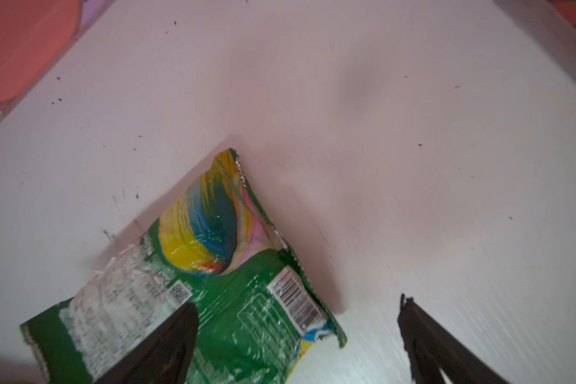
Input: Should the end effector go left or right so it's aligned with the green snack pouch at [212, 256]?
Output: left
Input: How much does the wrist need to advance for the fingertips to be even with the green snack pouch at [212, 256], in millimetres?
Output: 32
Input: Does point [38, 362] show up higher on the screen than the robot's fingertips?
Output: no
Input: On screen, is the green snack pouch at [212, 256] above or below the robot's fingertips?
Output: above
